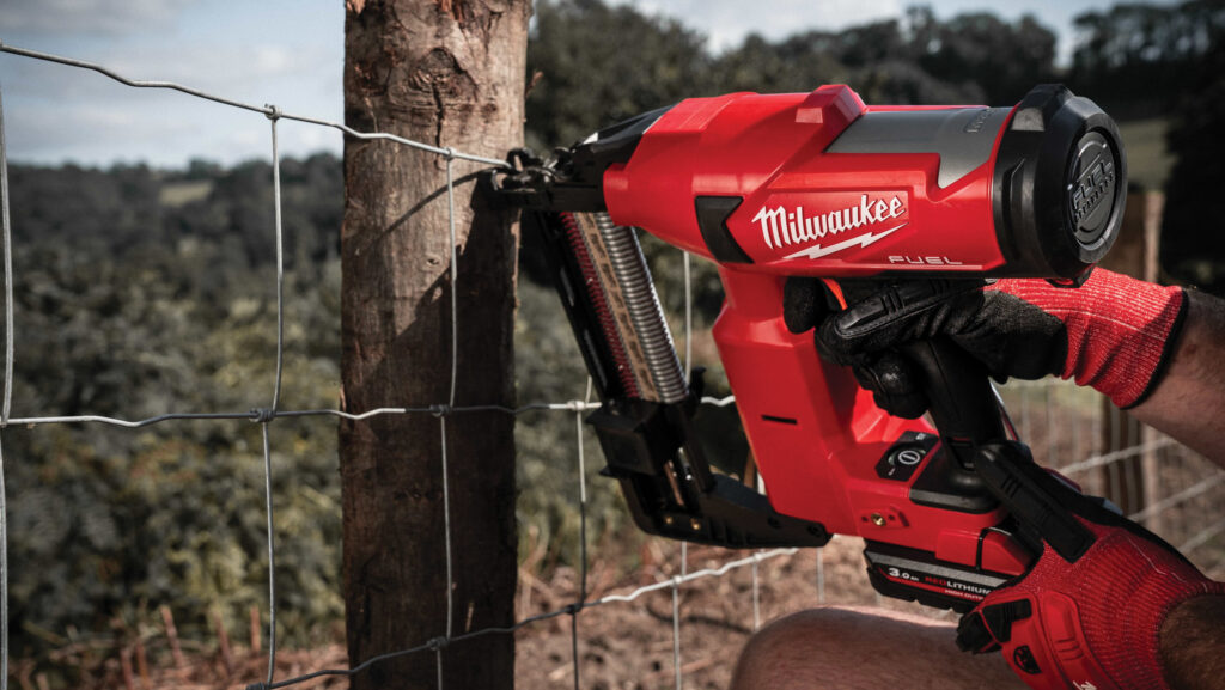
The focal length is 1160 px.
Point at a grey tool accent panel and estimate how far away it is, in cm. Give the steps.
Position in the image: (928, 135)
Opposite edges: (838, 138), (995, 138)
Apparent size = 995 - 838 = 157 px
Real size ≈ 8.4 cm
Depth = focal length * real size / apparent size = 1160 * 8.4 / 157 = 62.1 cm
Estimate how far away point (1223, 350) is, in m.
0.737
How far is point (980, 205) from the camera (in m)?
0.601
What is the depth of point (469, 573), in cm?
82.2
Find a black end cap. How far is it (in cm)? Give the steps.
Position in the image: (1058, 185)
Opposite edges: (1050, 276), (1065, 87)
Apparent size = sqrt((1065 - 1050)^2 + (276 - 87)^2) = 190 px
Real size ≈ 9.8 cm
Depth = focal length * real size / apparent size = 1160 * 9.8 / 190 = 59.8 cm
